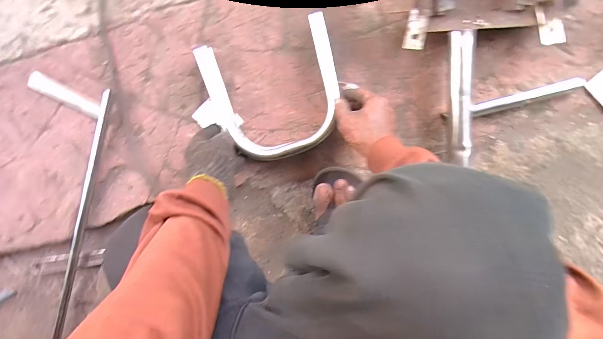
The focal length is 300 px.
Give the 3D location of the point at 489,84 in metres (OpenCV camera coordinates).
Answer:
(0.318, -0.144, 0.507)

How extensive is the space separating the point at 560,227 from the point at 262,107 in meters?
0.557

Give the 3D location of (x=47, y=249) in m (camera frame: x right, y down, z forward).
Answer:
(-0.522, 0.164, 0.624)

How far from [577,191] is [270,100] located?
1.778ft

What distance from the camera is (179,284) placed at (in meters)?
0.269

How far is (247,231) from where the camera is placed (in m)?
0.595

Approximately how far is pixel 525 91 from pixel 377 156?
0.316 meters

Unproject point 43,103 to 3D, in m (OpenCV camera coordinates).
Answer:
(-0.483, -0.124, 0.568)

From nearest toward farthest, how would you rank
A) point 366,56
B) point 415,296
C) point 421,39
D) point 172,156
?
point 415,296, point 421,39, point 366,56, point 172,156

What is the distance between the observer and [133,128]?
562 millimetres

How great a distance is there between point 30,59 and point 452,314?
2.506ft

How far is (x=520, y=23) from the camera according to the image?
0.466 m

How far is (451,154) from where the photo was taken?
0.485 m

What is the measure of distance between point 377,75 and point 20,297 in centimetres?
86.5

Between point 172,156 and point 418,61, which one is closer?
point 418,61

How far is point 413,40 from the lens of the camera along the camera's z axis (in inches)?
18.26

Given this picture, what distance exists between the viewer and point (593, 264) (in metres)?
0.511

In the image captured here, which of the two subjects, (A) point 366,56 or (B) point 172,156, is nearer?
(A) point 366,56

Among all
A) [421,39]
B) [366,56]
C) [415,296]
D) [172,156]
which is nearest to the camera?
[415,296]

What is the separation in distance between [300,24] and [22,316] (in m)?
0.852

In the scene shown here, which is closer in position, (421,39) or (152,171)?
(421,39)

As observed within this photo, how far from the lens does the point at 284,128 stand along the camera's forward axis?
1.792 feet

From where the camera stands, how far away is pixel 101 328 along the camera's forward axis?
0.236 meters
